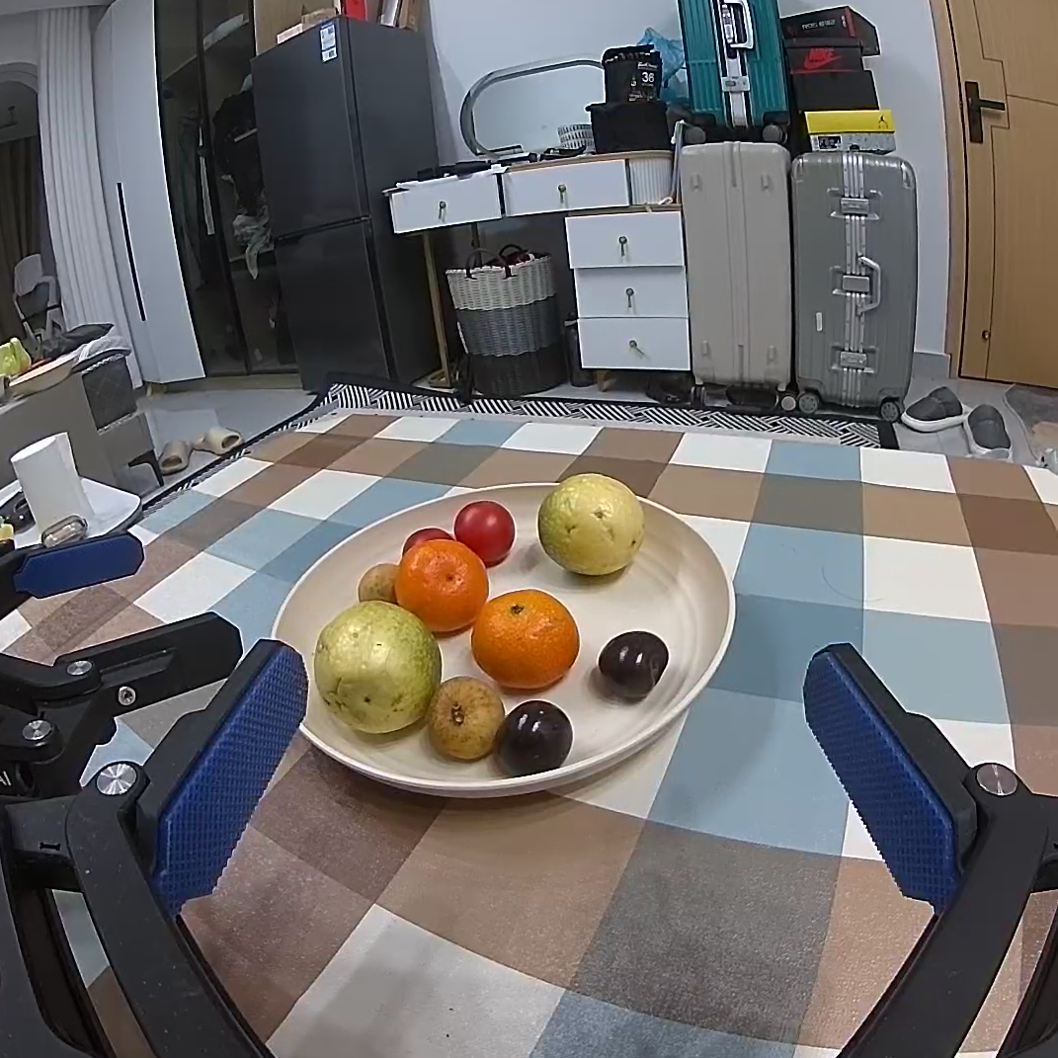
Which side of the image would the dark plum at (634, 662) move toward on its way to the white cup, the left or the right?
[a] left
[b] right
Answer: [a]
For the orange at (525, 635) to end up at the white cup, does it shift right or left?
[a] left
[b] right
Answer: [a]
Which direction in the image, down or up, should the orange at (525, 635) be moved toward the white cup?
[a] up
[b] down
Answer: [a]
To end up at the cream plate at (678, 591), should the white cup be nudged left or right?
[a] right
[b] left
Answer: [a]
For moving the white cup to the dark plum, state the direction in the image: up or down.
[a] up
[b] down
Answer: [b]
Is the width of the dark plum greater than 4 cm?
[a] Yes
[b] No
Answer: [b]
